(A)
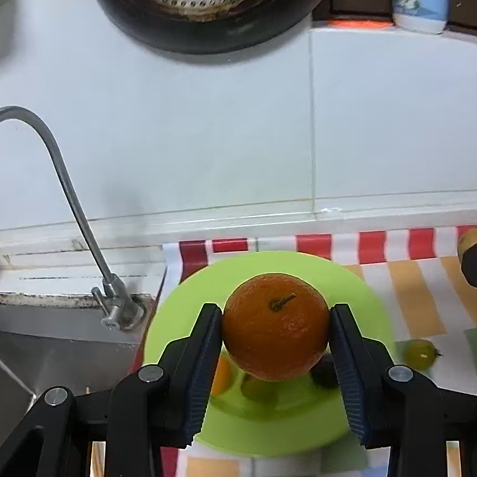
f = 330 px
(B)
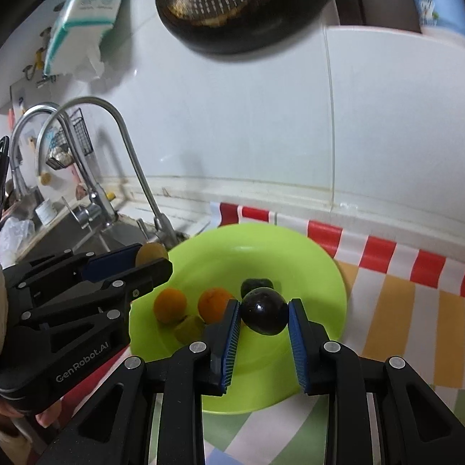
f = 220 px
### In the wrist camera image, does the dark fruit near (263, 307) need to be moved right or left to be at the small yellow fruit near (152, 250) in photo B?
left

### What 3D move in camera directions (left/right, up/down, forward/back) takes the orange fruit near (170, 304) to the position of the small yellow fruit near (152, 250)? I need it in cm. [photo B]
left 0.1; up 5.1; back 2.9

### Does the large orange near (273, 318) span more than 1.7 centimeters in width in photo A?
yes

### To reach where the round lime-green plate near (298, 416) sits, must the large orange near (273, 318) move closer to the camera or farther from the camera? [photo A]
farther

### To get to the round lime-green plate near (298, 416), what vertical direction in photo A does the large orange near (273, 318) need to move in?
down

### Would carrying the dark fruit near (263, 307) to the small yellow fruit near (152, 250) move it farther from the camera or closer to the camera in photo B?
farther

